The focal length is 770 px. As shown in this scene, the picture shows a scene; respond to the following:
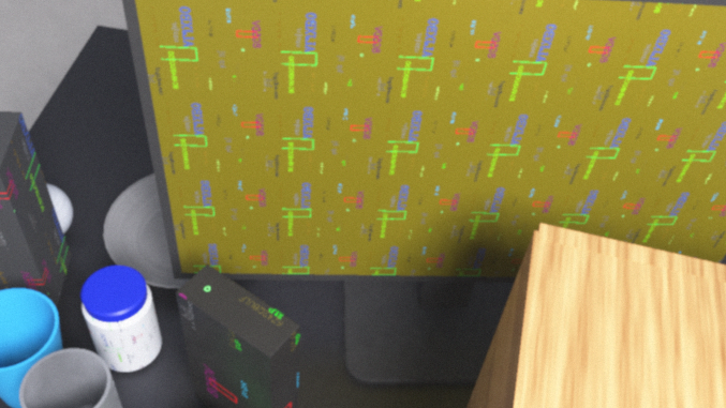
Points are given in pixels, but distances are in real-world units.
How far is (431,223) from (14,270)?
41.2 cm

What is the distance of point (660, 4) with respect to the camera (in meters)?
0.549

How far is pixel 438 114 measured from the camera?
0.619 metres

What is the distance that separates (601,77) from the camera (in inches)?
23.51

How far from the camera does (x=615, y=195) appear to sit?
0.702 m

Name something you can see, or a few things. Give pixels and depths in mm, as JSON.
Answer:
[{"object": "jar", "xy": [121, 317], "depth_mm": 707}]

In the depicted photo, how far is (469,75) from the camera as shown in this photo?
0.591 m

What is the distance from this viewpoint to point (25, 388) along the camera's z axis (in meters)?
0.651

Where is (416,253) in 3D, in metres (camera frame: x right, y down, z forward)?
(0.053, 0.049, 0.755)

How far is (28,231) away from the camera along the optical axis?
0.733 meters

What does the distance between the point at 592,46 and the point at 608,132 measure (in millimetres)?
95

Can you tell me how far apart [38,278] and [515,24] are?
0.528 meters

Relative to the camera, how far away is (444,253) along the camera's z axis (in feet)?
2.482

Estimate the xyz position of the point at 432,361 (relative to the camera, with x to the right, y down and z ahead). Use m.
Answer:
(0.073, 0.166, 0.800)
